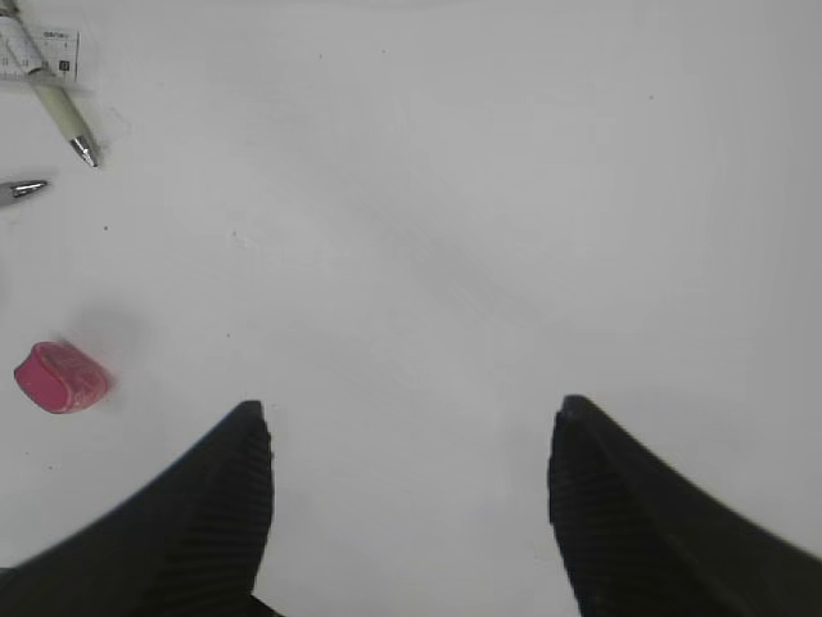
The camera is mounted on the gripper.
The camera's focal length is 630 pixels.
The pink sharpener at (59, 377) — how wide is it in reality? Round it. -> Maybe 4 cm.
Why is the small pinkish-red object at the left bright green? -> It's pinkish-red, not green.
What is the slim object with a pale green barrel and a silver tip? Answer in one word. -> Pen
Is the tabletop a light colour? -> Yes, the tabletop is white or pale grey.
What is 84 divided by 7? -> 84 divided by 7 is 12.
